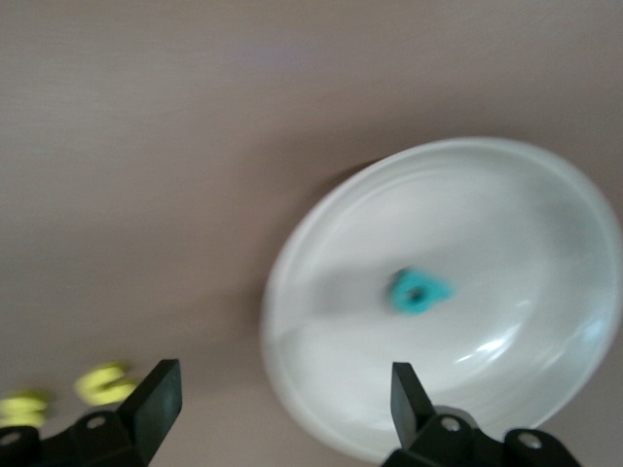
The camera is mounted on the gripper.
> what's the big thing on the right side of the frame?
white plate or shallow bowl
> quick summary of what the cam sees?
A blurry view of a white plate or shallow bowl with a small teal object in it, two small yellow pieces at lower left, and black gripper fingers along the bottom edge.
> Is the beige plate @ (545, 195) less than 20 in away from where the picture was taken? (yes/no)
Yes.
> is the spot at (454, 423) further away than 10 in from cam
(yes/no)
No.
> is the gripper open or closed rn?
It's open, with the fingers well apart.
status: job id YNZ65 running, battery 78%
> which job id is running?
YNZ65
